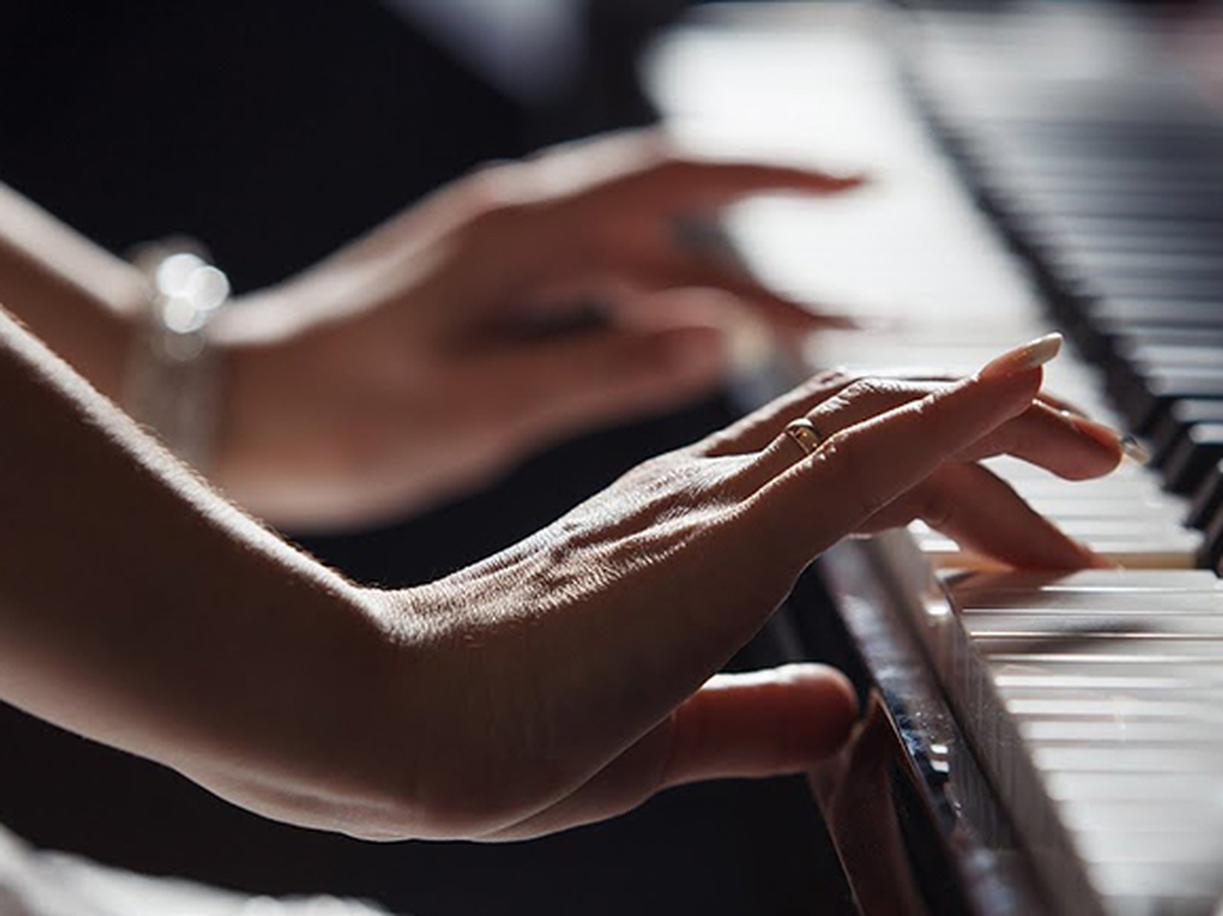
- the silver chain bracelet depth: 838 millimeters
